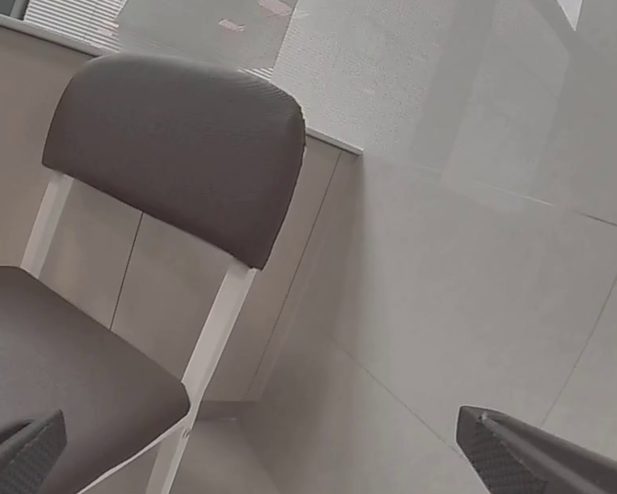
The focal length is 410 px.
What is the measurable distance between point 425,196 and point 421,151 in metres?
0.09

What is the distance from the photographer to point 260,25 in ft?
3.92

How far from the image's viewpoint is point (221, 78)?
1.496ft

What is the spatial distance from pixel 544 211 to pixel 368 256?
363mm

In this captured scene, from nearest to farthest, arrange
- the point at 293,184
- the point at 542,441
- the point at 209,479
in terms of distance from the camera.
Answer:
the point at 542,441 → the point at 293,184 → the point at 209,479

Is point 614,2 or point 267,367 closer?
point 614,2

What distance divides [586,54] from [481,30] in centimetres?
21.8

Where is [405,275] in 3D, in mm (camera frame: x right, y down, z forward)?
(181, 53, 768)

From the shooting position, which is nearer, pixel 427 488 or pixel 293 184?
pixel 293 184

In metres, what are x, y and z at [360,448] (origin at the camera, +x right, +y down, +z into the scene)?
(0.108, 0.391, 0.776)

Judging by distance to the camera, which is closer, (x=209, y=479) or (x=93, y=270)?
(x=93, y=270)

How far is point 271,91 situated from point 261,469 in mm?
910

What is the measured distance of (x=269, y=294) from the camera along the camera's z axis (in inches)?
37.47

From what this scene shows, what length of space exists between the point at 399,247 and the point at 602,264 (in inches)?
14.37

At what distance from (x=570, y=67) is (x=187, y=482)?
3.507 ft

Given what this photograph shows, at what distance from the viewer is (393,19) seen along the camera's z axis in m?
0.88

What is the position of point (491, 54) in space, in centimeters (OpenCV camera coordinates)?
(33.4, -33.3, 67.0)

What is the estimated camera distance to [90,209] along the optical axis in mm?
671

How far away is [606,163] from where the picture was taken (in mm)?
506

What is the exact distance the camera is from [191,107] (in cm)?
45.8

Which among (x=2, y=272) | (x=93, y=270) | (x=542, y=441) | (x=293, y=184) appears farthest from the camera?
(x=93, y=270)

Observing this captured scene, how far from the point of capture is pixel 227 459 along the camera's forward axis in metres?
0.96

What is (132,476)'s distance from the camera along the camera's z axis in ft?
2.57
